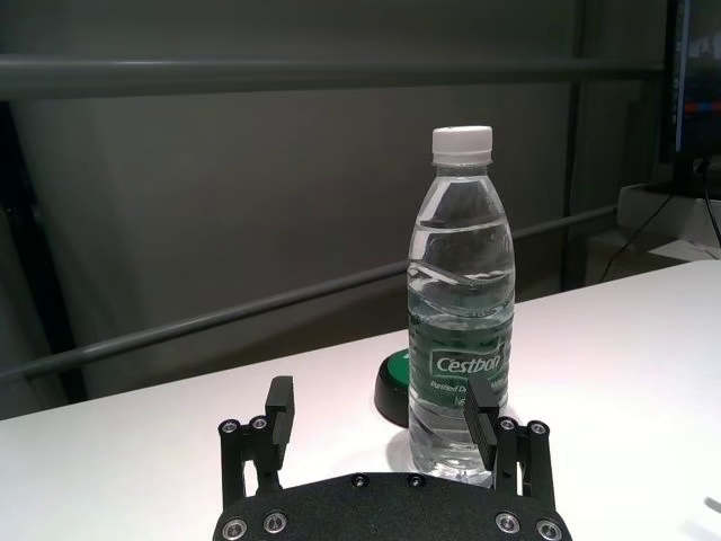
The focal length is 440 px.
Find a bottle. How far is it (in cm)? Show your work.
Position in the image: (462, 269)
Edge pixels: (408, 305), (513, 305)
Size in the image = 513 - 408 = 105 px
Physical size ~ 6.0 cm
Depth = focal length * physical size / size in the image = 440 * 6.0 / 105 = 25.1 cm
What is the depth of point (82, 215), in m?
0.721
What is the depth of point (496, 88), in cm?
109.7
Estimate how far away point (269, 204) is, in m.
0.875
